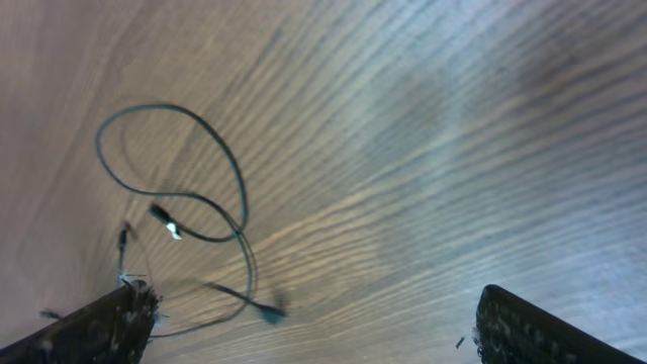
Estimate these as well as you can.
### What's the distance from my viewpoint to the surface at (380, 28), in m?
approx. 0.193 metres

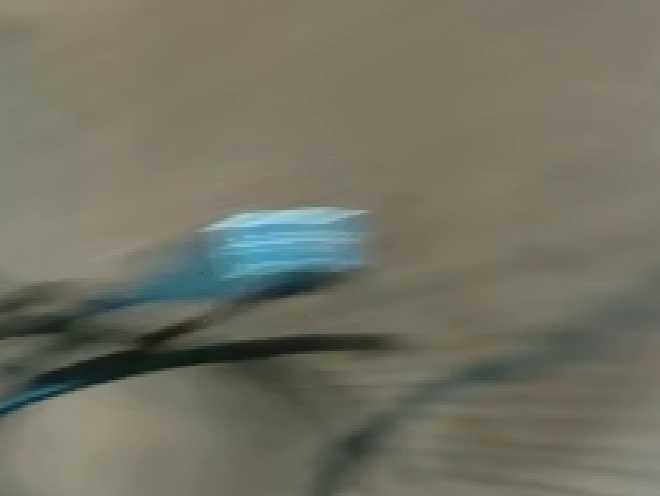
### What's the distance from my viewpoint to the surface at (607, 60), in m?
approx. 0.337 metres

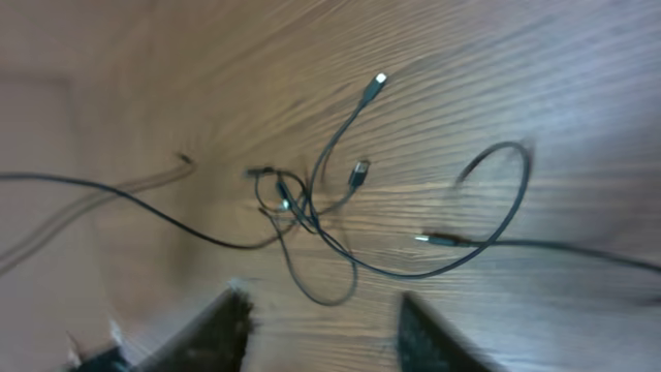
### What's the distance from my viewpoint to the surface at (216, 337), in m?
approx. 0.068 metres

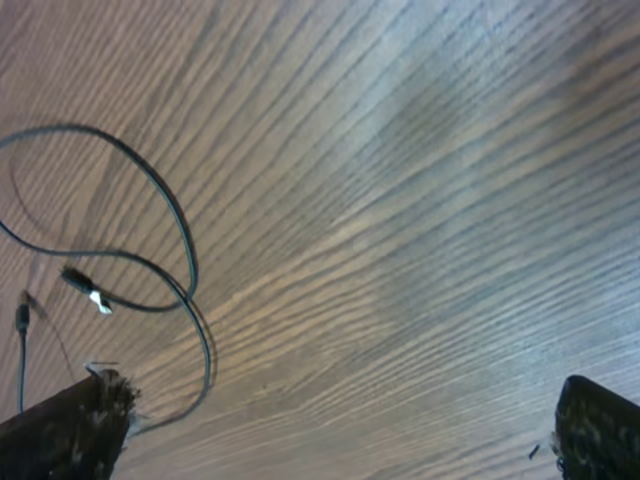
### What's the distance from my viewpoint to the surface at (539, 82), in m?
approx. 0.169 metres

